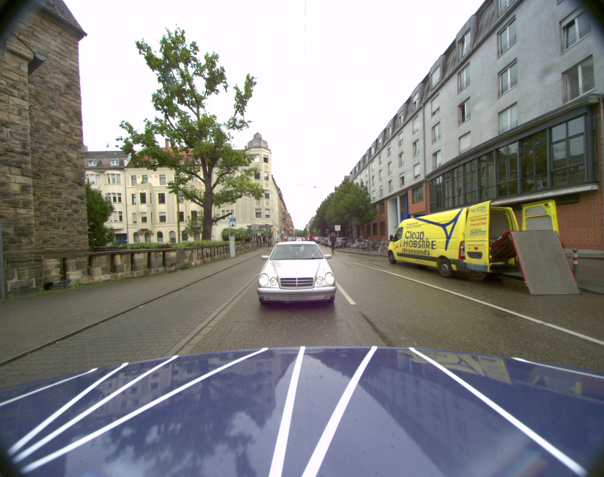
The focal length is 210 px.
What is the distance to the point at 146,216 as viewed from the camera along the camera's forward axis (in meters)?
39.5

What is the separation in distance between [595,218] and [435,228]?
904 centimetres

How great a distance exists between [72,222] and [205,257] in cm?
582

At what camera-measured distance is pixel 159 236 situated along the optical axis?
41.2 meters

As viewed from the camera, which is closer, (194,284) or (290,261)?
(290,261)

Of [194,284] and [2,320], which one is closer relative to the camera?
[2,320]

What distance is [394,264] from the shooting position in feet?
38.5

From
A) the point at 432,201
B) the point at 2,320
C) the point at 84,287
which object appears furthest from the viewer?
the point at 432,201

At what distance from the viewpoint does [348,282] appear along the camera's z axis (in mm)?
7777

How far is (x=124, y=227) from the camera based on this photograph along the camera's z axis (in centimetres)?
4026

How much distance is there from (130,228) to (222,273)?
41.7m

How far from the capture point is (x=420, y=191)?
88.2 ft

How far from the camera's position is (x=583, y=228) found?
34.7ft

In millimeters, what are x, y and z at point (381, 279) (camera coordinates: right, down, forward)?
(3033, 1510, 8246)

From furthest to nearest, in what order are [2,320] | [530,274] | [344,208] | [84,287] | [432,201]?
[344,208], [432,201], [84,287], [530,274], [2,320]

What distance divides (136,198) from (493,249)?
164ft

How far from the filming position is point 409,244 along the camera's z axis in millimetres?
9999

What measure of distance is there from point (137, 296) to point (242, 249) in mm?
15545

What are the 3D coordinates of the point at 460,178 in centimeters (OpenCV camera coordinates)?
(1395, -555, 1879)

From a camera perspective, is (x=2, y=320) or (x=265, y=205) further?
(x=265, y=205)

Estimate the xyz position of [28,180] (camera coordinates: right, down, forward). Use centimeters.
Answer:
(-771, -169, 595)

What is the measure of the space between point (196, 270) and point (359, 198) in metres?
29.1

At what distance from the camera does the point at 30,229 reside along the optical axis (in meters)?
5.95
